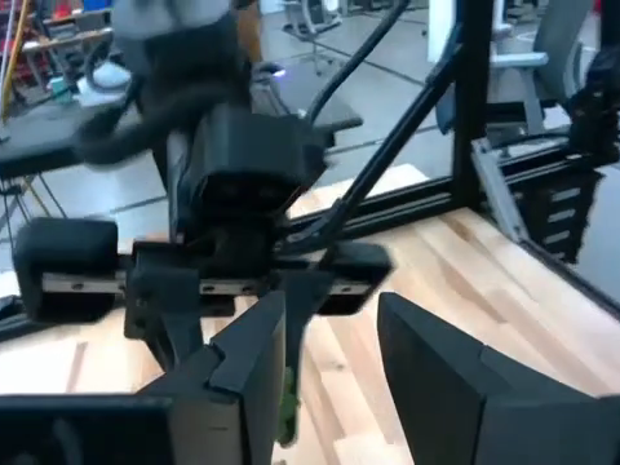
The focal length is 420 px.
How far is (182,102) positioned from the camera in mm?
215

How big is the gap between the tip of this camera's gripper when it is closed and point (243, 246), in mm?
114

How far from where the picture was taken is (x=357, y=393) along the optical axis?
1.325 ft

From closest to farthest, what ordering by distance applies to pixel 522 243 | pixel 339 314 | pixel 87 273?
pixel 87 273
pixel 339 314
pixel 522 243

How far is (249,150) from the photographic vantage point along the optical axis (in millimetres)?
176

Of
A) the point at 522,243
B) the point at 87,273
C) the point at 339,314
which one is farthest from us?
the point at 522,243

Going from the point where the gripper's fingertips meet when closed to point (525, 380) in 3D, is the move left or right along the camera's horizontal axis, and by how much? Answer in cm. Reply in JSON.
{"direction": "right", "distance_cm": 2.6}

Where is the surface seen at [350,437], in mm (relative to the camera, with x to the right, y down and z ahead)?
(36, 181, 367)

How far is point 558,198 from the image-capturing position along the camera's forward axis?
683mm

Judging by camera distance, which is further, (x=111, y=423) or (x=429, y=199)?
(x=429, y=199)

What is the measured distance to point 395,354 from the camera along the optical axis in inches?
3.60

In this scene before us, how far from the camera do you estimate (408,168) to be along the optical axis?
30.88 inches

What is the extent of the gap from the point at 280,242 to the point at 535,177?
553 millimetres

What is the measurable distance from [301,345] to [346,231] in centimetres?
42.5

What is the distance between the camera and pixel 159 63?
0.20 metres

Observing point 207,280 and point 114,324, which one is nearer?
point 207,280

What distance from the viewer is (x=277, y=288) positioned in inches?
8.31

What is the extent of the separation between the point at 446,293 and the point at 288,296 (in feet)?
1.12

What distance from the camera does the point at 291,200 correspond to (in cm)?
20.2

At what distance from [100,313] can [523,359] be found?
0.38 m

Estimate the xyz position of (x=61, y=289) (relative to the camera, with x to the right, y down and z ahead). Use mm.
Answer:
(-115, 26, 187)

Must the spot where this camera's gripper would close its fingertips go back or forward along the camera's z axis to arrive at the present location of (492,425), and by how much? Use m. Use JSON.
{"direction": "back", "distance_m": 0.054}

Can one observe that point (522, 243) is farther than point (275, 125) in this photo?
Yes

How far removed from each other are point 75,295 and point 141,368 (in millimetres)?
307

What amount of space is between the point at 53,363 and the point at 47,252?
0.40 meters

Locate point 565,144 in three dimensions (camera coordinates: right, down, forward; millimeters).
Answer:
(427, -148, 714)

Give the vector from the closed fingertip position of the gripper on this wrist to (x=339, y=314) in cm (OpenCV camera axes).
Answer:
(1.2, 3.2, 15.6)
